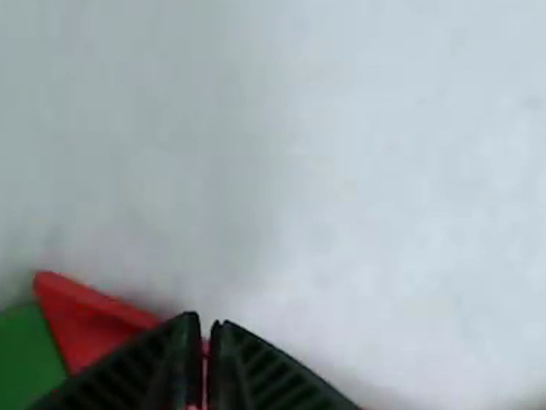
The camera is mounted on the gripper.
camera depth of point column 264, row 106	0.13 m.
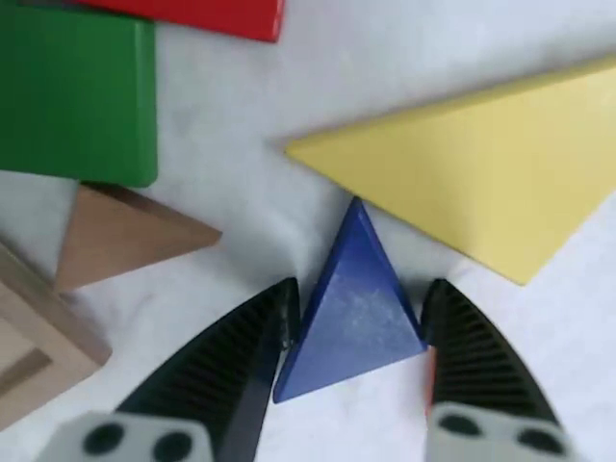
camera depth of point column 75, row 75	0.09 m.
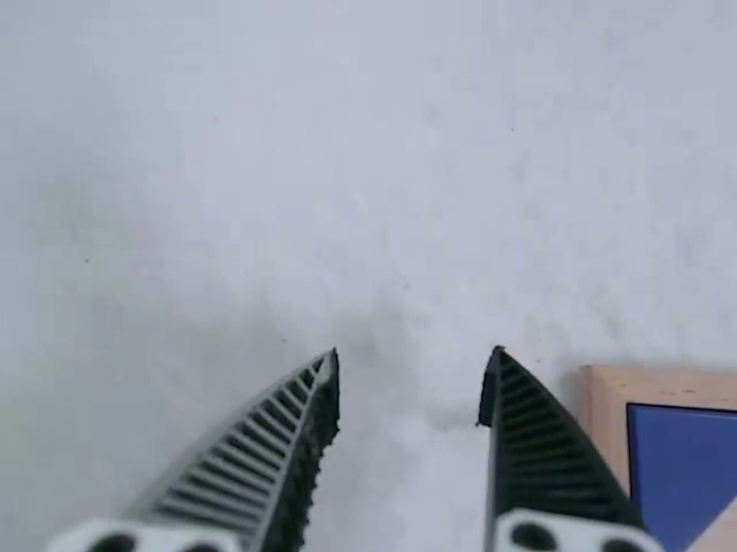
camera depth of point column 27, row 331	0.15 m.
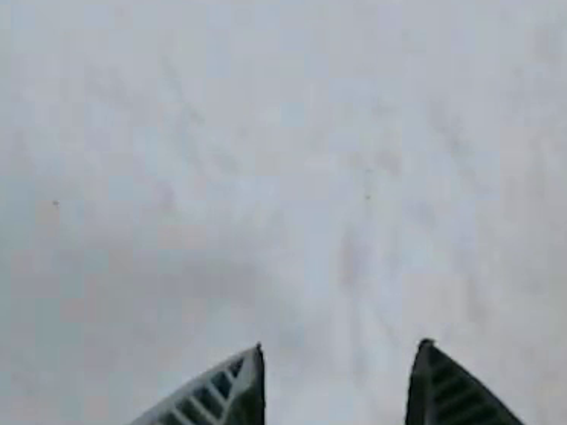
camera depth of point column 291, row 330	0.16 m.
